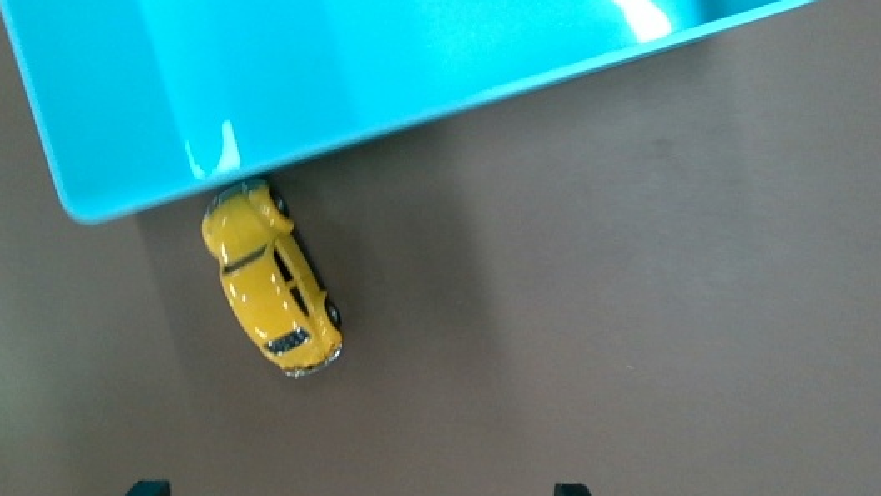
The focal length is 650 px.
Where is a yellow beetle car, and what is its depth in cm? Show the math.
Position in the image: (272, 288)
Edge pixels: (229, 300), (307, 262)
Size in pixels = √((307 - 229)² + (300 - 262)²) = 87 px
Physical size ≈ 4.7 cm
Distance = focal length × physical size / size in pixels = 650 × 4.7 / 87 = 35.1 cm
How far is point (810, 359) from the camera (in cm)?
33.0
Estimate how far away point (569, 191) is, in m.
0.34
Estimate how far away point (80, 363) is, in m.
0.41
